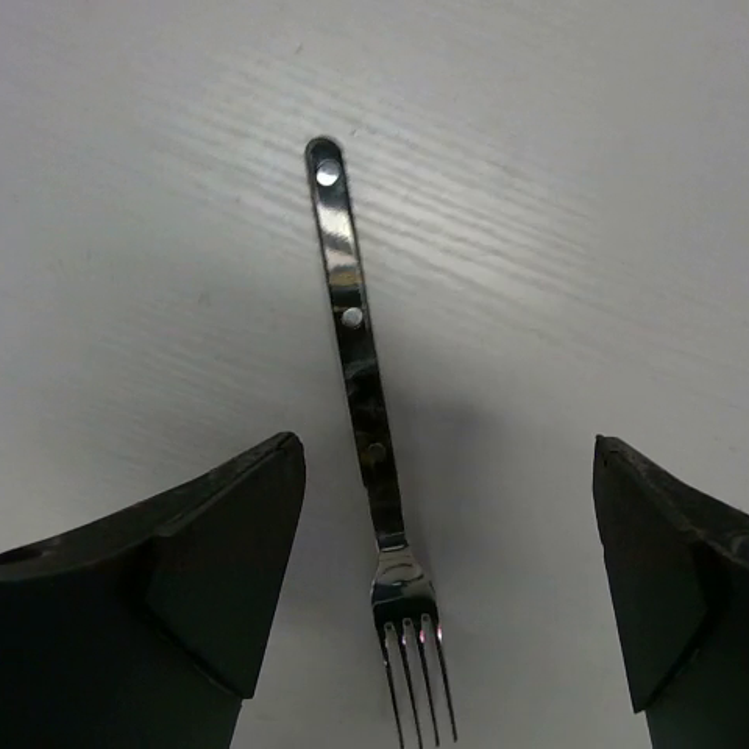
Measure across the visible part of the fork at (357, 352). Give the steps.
True size ≈ 19.9 cm
Opposite edges: (319, 139), (415, 669)
Size in pixels = √((415 - 319)² + (669 - 139)²) = 539 px
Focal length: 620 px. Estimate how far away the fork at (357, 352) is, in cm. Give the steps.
Distance = focal length × true size / size in pixels = 620 × 19.9 / 539 = 22.9 cm
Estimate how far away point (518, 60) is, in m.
0.213
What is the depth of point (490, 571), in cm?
24.1
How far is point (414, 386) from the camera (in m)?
0.224
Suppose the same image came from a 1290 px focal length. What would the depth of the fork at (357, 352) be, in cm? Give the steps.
Distance = focal length × true size / size in pixels = 1290 × 19.9 / 539 = 47.6 cm
